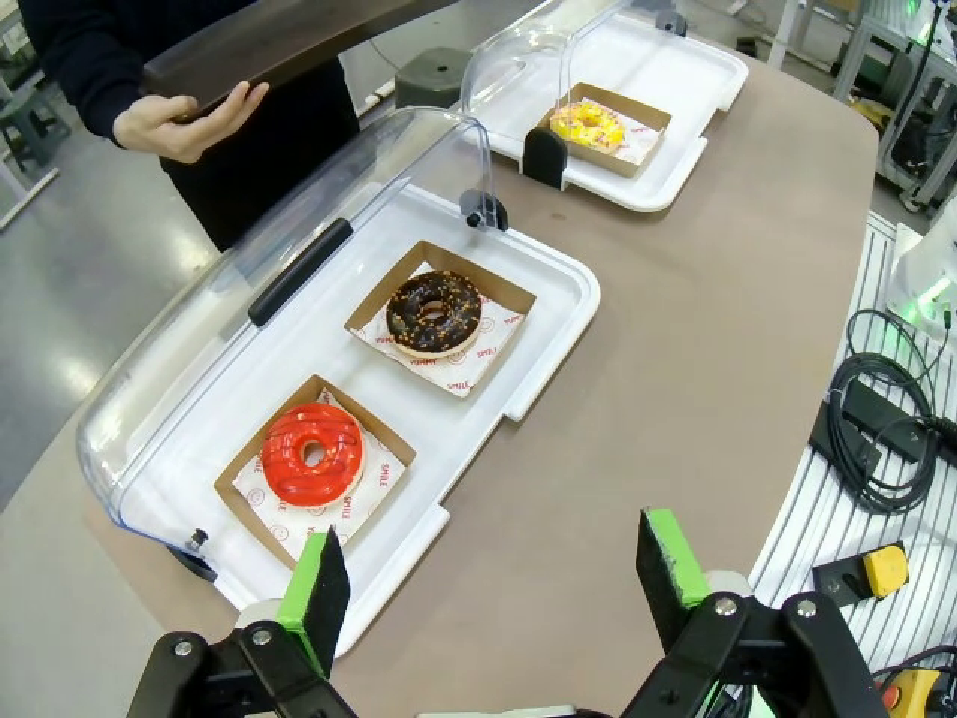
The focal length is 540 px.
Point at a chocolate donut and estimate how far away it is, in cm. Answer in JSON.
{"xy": [434, 313], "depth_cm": 51.7}
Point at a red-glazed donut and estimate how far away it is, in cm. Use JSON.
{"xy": [304, 485], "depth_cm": 43.8}
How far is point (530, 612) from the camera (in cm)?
41.7
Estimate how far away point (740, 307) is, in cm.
54.2
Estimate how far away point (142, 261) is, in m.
1.84
